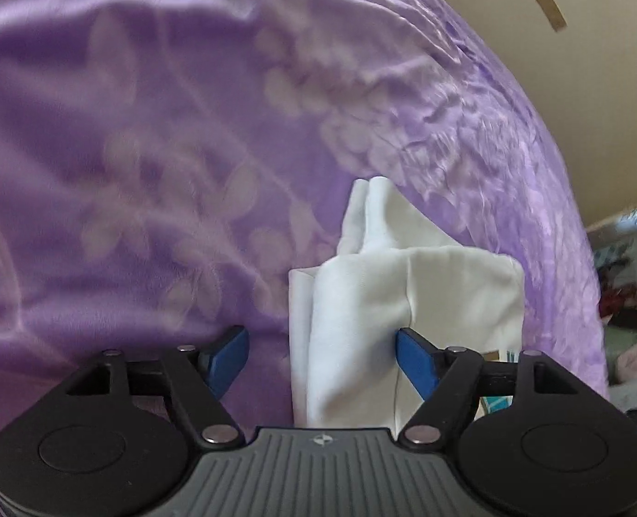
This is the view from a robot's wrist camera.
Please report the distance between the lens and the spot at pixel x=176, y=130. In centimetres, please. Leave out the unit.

13.8

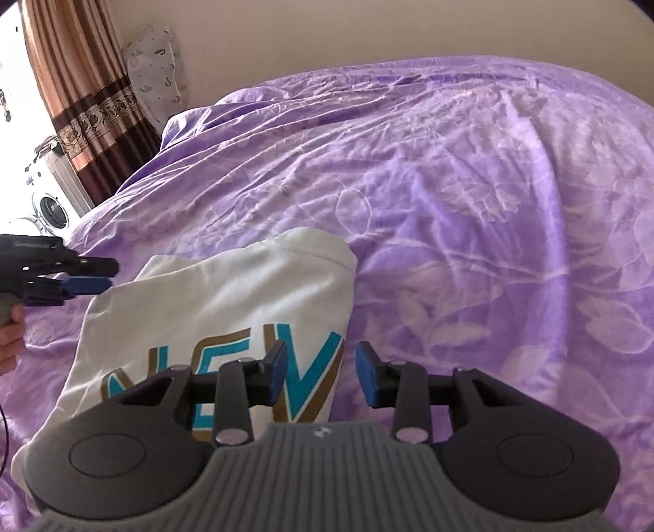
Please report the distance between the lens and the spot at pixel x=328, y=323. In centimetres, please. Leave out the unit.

20.8

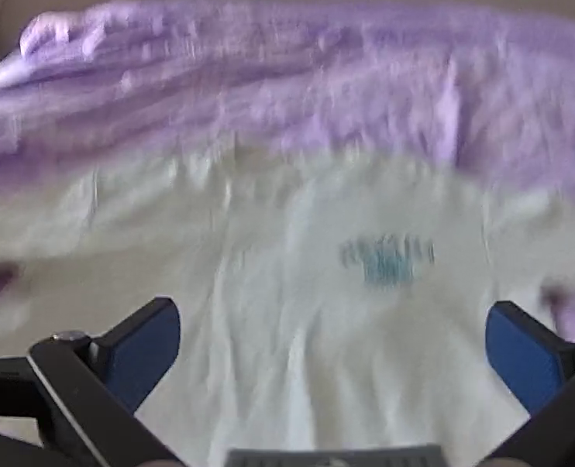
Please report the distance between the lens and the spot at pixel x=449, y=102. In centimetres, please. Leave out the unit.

85.1

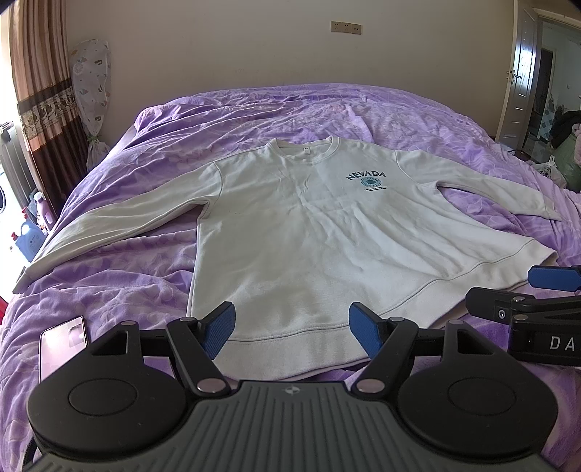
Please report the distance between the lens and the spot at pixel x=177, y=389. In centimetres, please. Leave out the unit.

5.6

